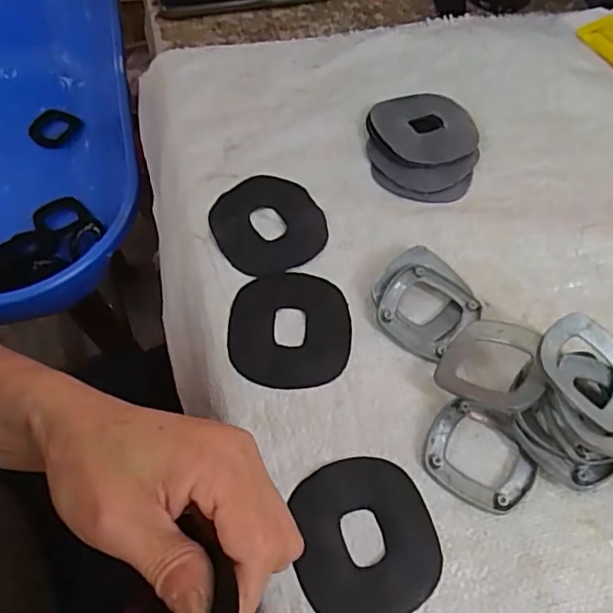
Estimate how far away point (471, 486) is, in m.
0.33
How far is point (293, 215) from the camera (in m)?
0.41
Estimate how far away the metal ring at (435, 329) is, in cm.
37.6
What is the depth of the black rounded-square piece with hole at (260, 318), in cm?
37.0
